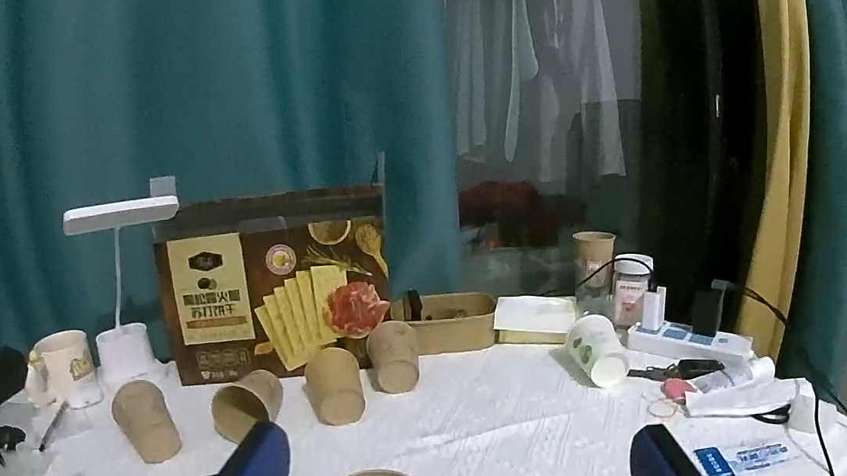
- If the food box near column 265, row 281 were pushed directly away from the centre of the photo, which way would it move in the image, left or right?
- Left.
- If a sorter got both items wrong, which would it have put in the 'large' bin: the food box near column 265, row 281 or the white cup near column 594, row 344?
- The white cup.
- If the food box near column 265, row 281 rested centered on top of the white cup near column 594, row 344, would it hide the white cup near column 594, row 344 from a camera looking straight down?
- Yes.
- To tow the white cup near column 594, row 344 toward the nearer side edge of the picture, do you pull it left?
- No.
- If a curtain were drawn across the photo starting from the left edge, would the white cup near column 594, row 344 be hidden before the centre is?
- No.
